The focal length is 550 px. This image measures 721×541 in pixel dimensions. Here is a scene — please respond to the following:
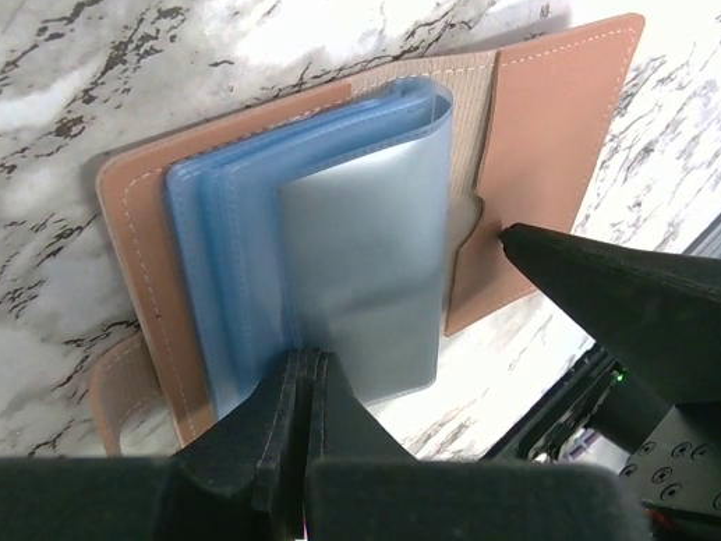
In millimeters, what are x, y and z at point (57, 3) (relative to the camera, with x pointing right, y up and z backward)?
(-45, 40, -81)

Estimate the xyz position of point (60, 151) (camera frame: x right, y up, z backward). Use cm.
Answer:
(-5.1, 2.0, -9.0)

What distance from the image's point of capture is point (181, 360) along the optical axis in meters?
0.12

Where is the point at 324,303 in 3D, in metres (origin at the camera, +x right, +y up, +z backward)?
(-0.009, -0.008, -0.137)

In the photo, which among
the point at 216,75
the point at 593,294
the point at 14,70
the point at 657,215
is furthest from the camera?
the point at 657,215

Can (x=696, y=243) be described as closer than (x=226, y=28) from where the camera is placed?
No

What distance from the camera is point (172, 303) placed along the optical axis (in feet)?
0.37

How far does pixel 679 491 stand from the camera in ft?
0.48

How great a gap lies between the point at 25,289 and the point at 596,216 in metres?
0.25

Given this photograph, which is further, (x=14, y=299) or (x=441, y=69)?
(x=441, y=69)

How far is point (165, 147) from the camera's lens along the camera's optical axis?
97mm

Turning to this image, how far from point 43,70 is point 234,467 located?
0.220 feet

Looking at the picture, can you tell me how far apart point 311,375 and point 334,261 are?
0.03 meters

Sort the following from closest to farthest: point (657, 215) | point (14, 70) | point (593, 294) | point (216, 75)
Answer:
1. point (14, 70)
2. point (216, 75)
3. point (593, 294)
4. point (657, 215)

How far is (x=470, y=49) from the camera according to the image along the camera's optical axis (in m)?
0.15

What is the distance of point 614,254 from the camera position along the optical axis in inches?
6.19

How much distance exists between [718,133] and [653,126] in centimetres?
11.5

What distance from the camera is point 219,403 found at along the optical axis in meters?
0.14

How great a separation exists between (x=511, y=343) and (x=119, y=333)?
8.17 inches

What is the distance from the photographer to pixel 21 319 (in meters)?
0.10

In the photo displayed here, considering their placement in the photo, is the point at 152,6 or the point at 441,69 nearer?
the point at 152,6

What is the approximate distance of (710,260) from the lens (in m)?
0.15
